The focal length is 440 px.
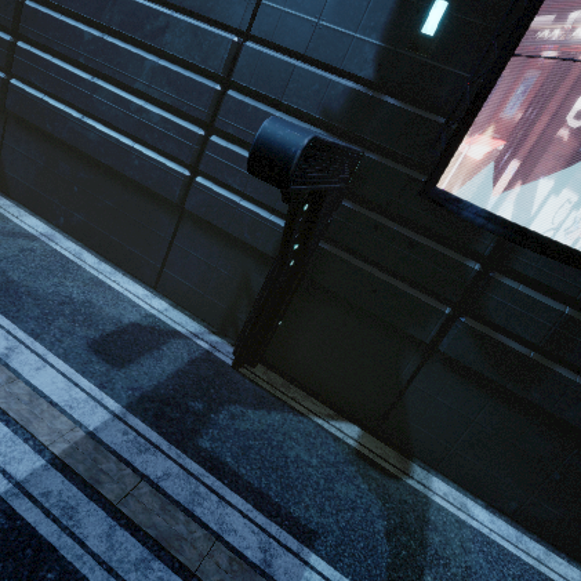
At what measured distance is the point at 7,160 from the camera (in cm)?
1124

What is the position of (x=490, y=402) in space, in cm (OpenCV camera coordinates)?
(361, 205, 877)

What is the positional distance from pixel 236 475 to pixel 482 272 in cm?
557

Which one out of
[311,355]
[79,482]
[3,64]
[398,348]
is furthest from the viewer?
[3,64]

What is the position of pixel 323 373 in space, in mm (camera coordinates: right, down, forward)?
(644, 1763, 9689)

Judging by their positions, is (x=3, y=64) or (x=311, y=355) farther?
(x=3, y=64)

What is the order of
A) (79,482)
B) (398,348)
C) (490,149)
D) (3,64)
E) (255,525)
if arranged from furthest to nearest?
(3,64) → (398,348) → (490,149) → (255,525) → (79,482)

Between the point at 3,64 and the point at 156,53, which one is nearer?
the point at 156,53

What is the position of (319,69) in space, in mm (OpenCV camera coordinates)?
(488, -4087, 8199)

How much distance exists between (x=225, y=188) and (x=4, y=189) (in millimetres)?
7014

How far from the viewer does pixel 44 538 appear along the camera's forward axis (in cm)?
467

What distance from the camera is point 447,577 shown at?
7.12 meters

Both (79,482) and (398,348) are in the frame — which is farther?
(398,348)

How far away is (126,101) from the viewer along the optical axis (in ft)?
31.1

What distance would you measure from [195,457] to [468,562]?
15.5 feet

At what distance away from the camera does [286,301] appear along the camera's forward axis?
906cm

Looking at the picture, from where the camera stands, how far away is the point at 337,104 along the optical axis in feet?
26.8

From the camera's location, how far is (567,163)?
7755 mm

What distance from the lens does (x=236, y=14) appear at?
337 inches

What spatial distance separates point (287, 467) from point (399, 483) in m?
2.35

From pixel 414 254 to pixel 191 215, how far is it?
15.9 ft

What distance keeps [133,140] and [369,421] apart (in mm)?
8207

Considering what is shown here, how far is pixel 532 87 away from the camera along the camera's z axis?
7.48 m
